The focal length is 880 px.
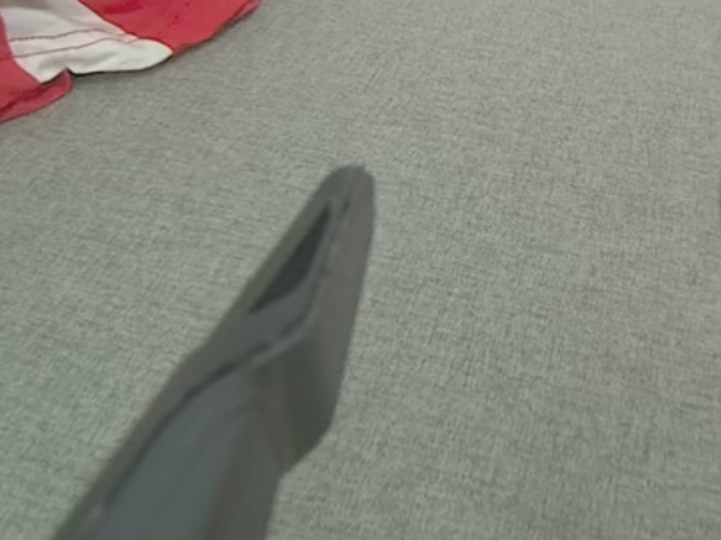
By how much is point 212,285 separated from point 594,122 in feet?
0.43

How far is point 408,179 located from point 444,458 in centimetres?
9.0

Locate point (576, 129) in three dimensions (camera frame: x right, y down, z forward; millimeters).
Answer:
(69, -45, 271)

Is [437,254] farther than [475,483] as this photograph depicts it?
Yes

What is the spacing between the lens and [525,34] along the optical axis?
0.31 m

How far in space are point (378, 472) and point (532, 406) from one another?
39 millimetres

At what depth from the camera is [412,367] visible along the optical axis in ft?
0.71

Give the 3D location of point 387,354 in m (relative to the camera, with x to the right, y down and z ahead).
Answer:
(0.007, 0.020, 0.217)

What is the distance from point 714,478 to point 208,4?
0.757 ft

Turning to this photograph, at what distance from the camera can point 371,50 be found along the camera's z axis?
30.6 centimetres

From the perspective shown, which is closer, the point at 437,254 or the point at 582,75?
the point at 437,254

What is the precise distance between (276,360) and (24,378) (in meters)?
0.15

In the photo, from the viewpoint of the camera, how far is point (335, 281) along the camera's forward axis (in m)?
0.10

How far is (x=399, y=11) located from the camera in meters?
0.33

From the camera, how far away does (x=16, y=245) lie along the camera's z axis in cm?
24.6

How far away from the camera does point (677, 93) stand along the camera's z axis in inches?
11.24

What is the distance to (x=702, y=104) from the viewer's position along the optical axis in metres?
0.28

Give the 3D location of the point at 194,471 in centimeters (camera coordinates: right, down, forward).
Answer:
(-1.3, 1.6, 7.7)

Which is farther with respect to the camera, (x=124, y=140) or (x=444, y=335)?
(x=124, y=140)

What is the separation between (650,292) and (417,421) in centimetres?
7.2

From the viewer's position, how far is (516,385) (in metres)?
0.21

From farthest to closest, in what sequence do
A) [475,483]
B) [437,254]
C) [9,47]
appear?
[9,47] > [437,254] > [475,483]

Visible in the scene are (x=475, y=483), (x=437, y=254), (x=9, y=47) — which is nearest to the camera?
(x=475, y=483)
